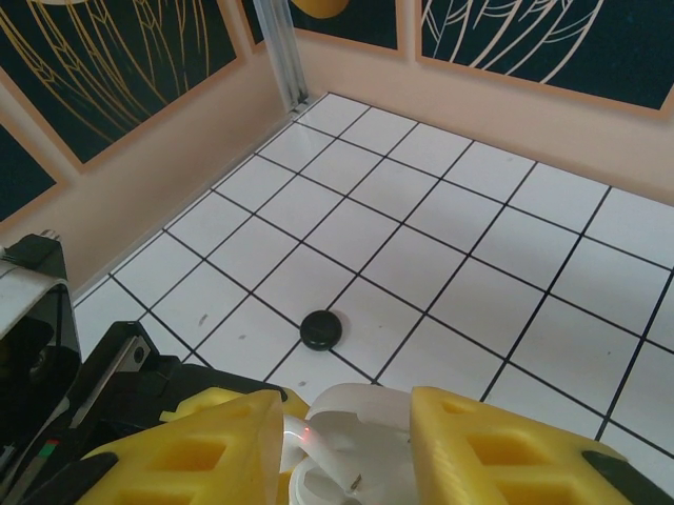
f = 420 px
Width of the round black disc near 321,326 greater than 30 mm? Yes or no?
yes
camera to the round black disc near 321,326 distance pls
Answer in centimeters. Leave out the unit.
47.6
